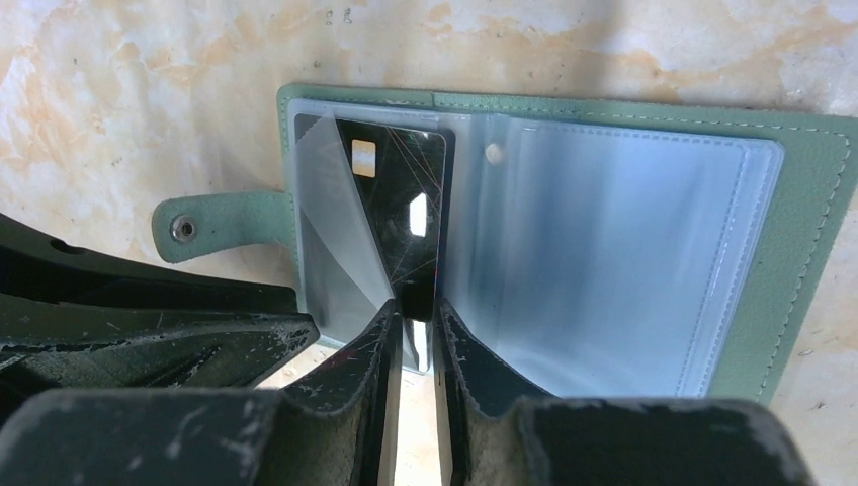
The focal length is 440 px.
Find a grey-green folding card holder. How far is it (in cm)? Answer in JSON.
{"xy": [648, 215], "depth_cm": 11.6}
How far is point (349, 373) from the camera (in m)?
0.083
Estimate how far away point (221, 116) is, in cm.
17.0
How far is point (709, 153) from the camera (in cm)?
10.7
